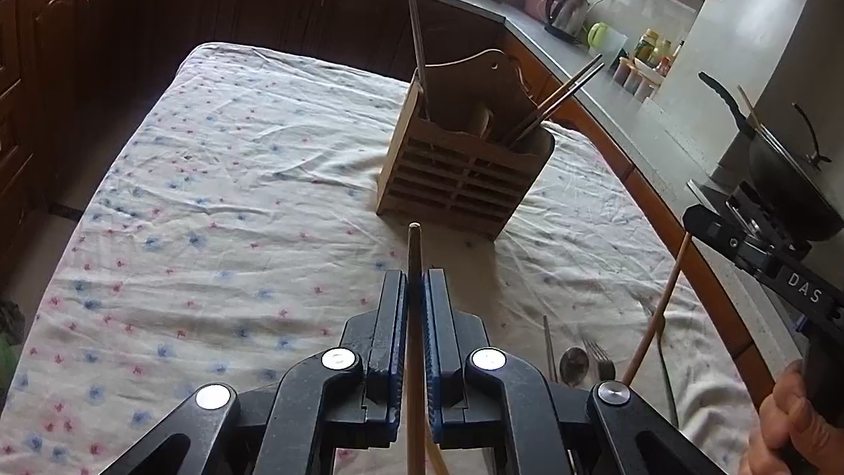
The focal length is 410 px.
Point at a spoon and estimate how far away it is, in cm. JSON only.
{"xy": [574, 365], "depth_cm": 32.5}
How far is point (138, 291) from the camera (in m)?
0.254
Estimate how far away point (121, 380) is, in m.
0.197
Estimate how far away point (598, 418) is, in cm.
5.5
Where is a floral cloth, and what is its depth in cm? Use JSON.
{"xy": [225, 249], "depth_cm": 31.9}
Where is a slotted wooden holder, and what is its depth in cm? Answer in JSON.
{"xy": [449, 177], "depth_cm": 40.3}
